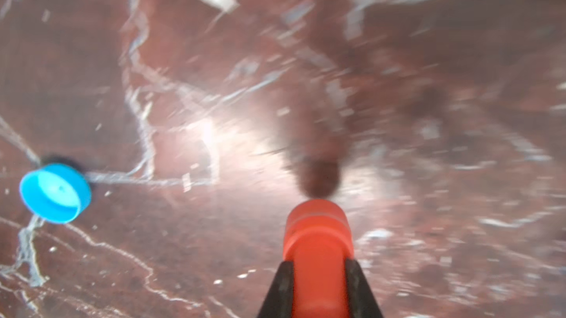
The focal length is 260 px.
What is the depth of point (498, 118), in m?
0.110
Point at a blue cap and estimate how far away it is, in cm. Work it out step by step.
Location: (55, 191)
Endpoints: (29, 208), (84, 177)
Span in the image = √((84 − 29)² + (208 − 177)²) = 63 px
Actual span ≈ 2.9 cm
Distance = focal length × actual span / span in the image = 260 × 2.9 / 63 = 12.0 cm
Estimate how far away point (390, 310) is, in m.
0.151
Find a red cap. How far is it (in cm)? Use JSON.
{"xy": [319, 246], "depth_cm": 8.8}
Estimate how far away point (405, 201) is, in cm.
12.6
